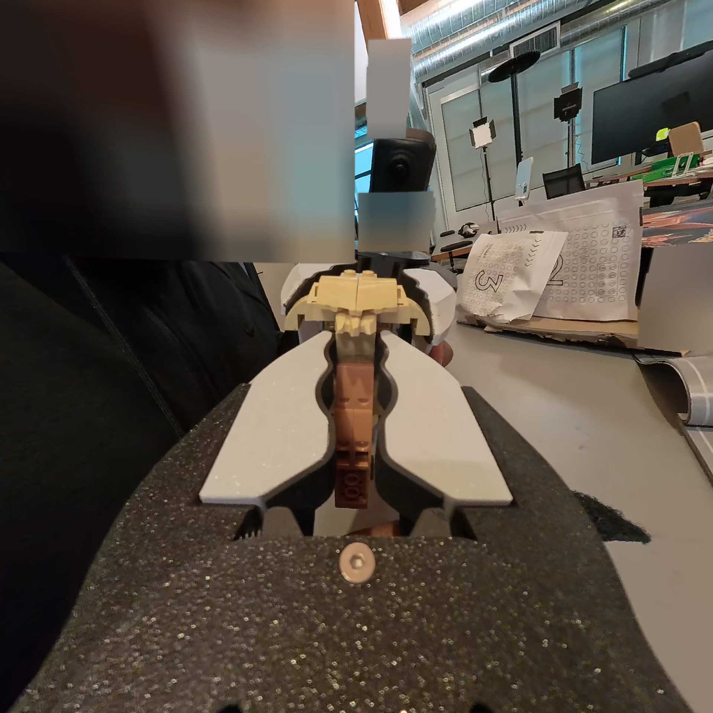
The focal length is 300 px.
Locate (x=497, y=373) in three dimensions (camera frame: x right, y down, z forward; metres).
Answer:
(0.149, 0.018, 0.316)

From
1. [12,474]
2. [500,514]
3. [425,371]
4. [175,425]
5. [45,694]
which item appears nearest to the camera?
[45,694]

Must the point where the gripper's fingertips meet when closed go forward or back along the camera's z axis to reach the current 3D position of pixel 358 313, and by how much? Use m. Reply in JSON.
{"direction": "back", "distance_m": 0.032}

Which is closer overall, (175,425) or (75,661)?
(75,661)

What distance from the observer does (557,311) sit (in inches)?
14.84

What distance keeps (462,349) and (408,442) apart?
1.111 ft

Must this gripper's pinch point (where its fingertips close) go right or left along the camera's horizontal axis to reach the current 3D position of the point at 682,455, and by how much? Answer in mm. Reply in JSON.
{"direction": "right", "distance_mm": 198}

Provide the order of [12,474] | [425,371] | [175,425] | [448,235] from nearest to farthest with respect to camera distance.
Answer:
1. [425,371]
2. [12,474]
3. [175,425]
4. [448,235]

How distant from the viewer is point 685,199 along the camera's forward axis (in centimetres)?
280.1

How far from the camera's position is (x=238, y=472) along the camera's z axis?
0.223ft

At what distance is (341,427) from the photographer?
4.91 inches

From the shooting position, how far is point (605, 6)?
4015 millimetres

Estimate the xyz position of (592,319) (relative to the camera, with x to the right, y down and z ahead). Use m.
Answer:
(0.276, -0.044, 0.349)

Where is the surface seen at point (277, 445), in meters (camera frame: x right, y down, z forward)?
(-0.020, 0.022, 0.074)

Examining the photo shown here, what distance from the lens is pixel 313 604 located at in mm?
45

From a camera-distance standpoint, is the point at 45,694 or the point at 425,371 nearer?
the point at 45,694

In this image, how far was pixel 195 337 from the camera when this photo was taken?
22.0 cm

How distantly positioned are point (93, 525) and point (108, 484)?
23 millimetres

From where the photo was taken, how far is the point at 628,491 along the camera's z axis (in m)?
0.17

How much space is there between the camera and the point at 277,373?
0.10 metres

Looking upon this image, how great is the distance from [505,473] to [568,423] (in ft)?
0.68

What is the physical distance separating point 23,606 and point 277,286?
7.785 ft

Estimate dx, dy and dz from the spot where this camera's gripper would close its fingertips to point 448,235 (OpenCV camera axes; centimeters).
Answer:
(77.9, -101.4, 238.1)

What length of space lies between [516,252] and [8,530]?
494mm

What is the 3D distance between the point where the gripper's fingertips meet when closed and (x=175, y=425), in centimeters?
12.6
